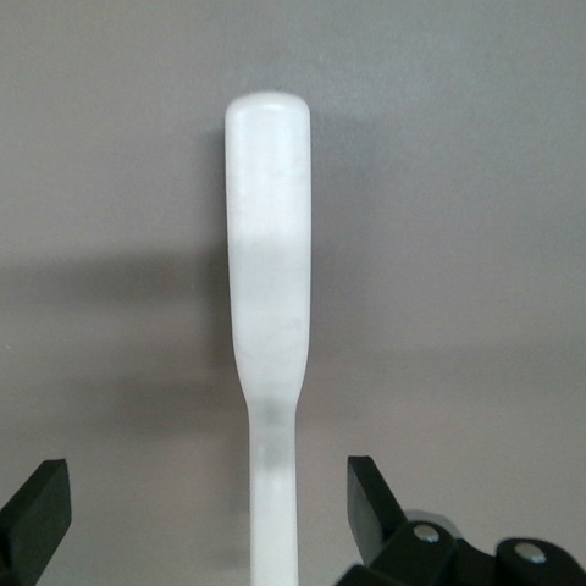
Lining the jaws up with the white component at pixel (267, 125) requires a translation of 2 cm right and 13 cm up.
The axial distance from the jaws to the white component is 6 cm.
